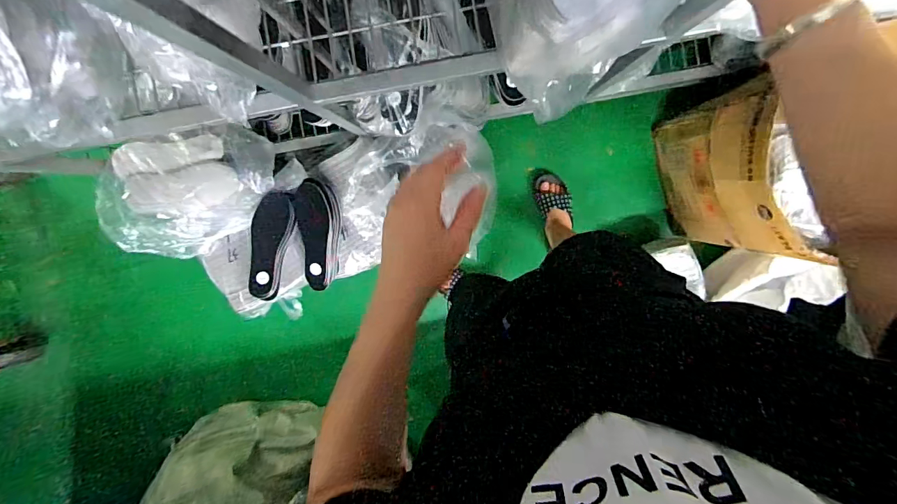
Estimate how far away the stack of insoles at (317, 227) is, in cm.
99.7
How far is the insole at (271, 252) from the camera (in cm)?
98.5
